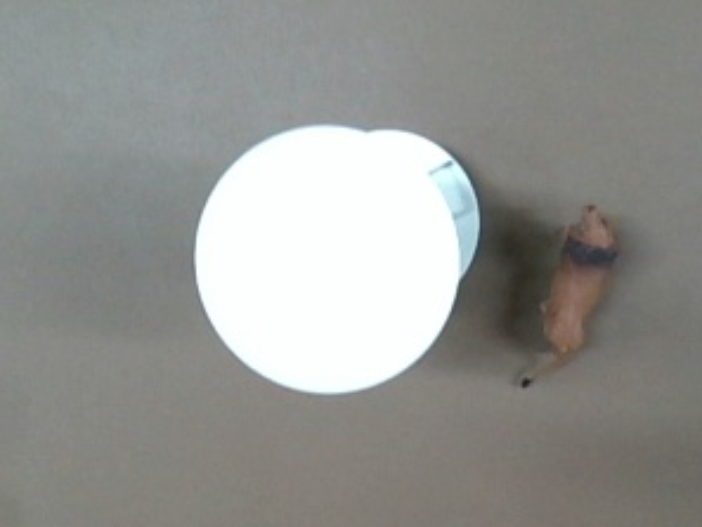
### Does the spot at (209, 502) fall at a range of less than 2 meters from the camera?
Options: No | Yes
Yes

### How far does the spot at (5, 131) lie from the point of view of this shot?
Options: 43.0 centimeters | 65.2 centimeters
65.2 centimeters

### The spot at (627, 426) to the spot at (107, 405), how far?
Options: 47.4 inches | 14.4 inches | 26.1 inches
14.4 inches

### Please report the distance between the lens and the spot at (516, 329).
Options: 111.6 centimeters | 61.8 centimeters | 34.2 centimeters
61.8 centimeters

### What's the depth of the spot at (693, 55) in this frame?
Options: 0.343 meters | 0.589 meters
0.589 meters

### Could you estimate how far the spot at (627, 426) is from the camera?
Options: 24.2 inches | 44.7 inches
24.2 inches

